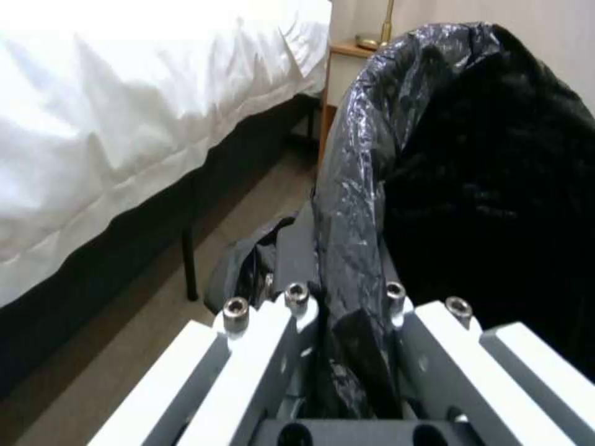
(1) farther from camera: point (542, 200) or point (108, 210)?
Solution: point (108, 210)
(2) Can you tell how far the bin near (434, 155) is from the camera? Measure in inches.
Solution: about 7.0 inches
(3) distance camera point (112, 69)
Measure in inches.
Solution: about 15.2 inches
